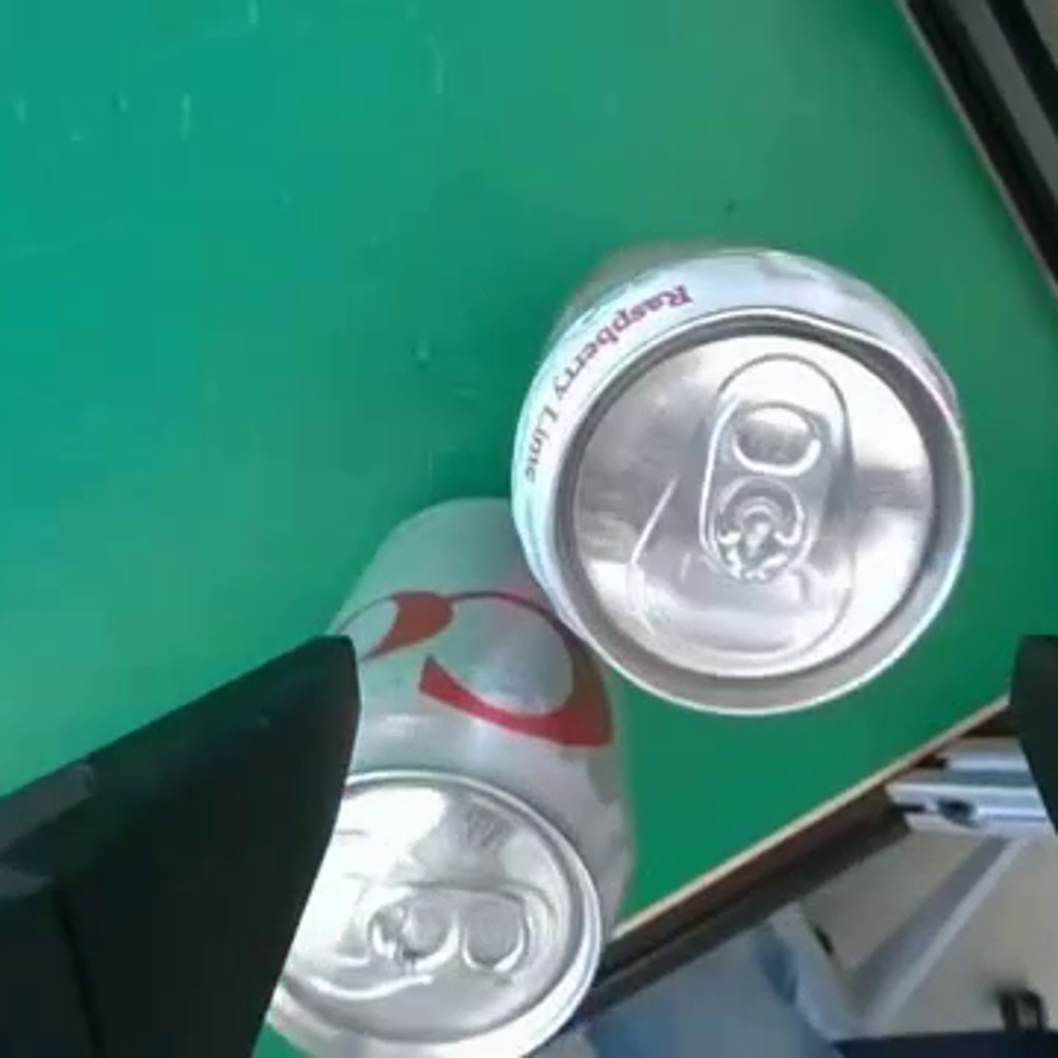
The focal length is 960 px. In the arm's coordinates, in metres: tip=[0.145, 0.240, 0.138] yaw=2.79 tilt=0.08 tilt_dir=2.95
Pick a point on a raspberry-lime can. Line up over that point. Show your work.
Raspberry-lime can: pixel (756, 515)
Where the gripper would land: (679, 593)
Error right in the image: about 0.011 m
Error up in the image: about 0.010 m
Image right, in the arm's axes = (cos(yaw), sin(yaw)) = (cos(2.79), sin(2.79)) = (-0.939, 0.344)
Image up, in the arm's axes = (-sin(yaw), cos(yaw)) = (-0.344, -0.939)
Move = error right * image right + error up * image up = 0.011 * (-0.939, 0.344) + 0.010 * (-0.344, -0.939) = (-0.014, -0.006) m
New position = tip + move = (0.145, 0.240) + (-0.014, -0.006) = (0.131, 0.234) m
Distance to move = sqrt((-0.014)^2 + (-0.006)^2) = 0.015 m
Lined up already (within 0.02 m)? 0.015 < 0.02, so yes
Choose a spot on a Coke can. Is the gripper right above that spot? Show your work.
Coke can: pixel (442, 880)
Where the gripper would land: (679, 593)
Error right in the image: about -0.035 m
Error up in the image: about -0.044 m
Image right, in the arm's axes = (cos(yaw), sin(yaw)) = (cos(2.79), sin(2.79)) = (-0.939, 0.344)
Image up, in the arm's axes = (-sin(yaw), cos(yaw)) = (-0.344, -0.939)
Move = error right * image right + error up * image up = -0.035 * (-0.939, 0.344) + (-0.044) * (-0.344, -0.939) = (0.048, 0.029) m
New position = tip + move = (0.145, 0.240) + (0.048, 0.029) = (0.193, 0.269) m
Distance to move = sqrt(0.048^2 + 0.029^2) = 0.056 m
Lined up (within 0.02 m)? 0.056 >= 0.02, so no
